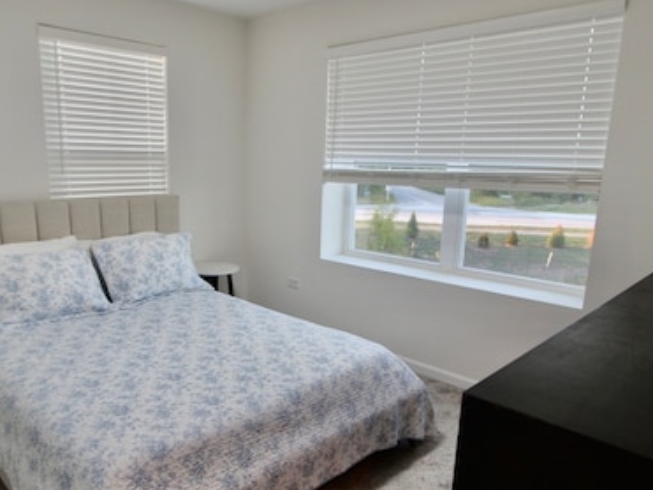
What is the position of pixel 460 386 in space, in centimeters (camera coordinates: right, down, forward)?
(79, 86, 320)

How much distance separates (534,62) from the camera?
281cm

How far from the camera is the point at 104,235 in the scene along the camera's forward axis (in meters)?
3.34

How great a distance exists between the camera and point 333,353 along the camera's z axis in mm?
2305

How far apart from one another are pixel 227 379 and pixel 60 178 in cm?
197

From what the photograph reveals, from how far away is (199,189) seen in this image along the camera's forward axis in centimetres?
392

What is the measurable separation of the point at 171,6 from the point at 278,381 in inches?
110

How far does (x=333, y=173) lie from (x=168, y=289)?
1.36 meters

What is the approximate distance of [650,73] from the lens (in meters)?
2.49

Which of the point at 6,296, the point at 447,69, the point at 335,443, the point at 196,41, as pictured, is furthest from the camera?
the point at 196,41

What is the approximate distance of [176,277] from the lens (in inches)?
126

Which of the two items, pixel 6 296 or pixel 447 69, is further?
pixel 447 69

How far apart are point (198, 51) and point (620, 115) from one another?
2.68m

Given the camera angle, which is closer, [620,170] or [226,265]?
[620,170]

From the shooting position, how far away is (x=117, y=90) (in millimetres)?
3392

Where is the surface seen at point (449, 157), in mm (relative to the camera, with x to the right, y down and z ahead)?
(694, -490, 3137)

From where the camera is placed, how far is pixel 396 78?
331cm

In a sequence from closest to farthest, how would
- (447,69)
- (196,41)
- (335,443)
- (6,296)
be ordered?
(335,443) → (6,296) → (447,69) → (196,41)

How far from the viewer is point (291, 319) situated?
2760 millimetres

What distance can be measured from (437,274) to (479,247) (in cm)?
31

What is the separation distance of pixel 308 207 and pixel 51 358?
2.12 m

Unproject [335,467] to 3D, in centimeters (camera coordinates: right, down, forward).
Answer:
(3, 88, 205)

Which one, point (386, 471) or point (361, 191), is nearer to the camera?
point (386, 471)
